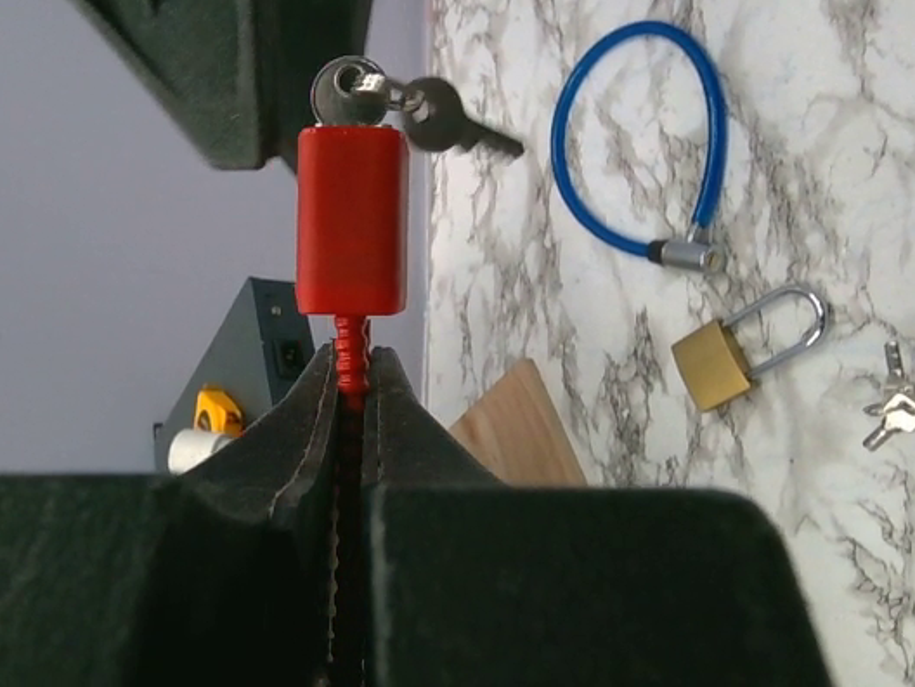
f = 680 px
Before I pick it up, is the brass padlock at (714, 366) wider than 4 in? no
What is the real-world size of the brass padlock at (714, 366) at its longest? about 4.4 in
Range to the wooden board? about 27.2 in
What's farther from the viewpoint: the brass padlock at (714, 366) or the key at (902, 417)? the brass padlock
